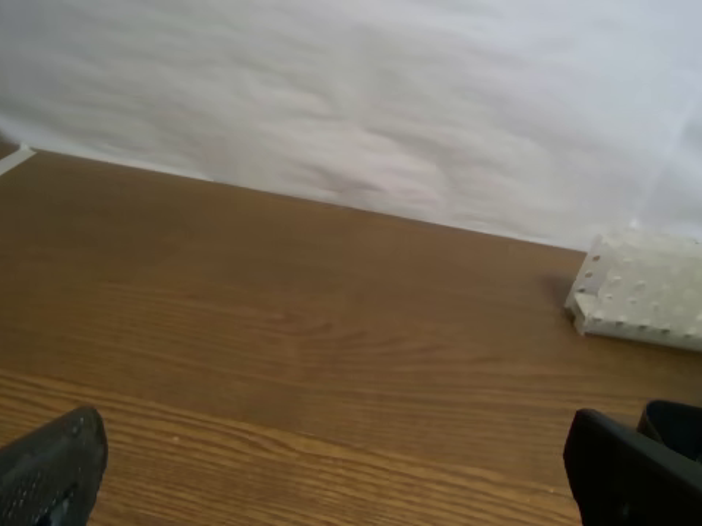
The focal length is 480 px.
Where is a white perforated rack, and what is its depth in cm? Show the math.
Pixel: (686, 297)
Opposite edges: (679, 346), (697, 243)
Apparent size = √((697 − 679)² + (346 − 243)²) = 105 px
Physical size ≈ 10.0 cm
Depth = focal length × physical size ÷ apparent size = 480 × 10.0 ÷ 105 = 45.7 cm
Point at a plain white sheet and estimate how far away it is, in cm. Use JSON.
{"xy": [315, 88], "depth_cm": 56.4}
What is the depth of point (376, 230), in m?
0.587
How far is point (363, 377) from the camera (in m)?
0.360
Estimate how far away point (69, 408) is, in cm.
30.1
